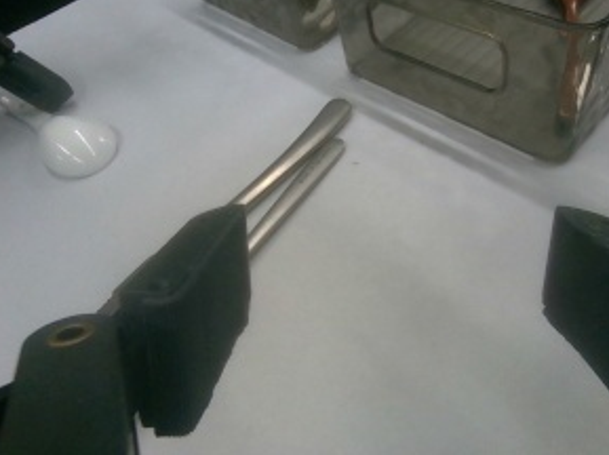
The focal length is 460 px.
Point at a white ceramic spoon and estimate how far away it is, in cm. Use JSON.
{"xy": [79, 142], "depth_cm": 29.2}
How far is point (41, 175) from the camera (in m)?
0.29
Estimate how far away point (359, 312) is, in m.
0.20
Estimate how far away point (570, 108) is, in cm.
19.6
